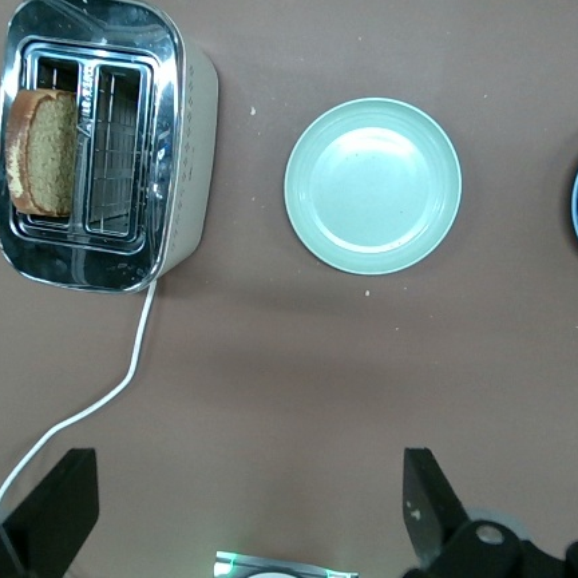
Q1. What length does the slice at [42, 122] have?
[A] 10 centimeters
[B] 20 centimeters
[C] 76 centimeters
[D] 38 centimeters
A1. [A]

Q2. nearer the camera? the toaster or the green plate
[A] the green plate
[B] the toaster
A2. [B]

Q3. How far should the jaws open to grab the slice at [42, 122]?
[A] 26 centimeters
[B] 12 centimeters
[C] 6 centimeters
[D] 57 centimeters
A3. [C]

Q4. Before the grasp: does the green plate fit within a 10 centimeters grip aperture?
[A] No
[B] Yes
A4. [A]

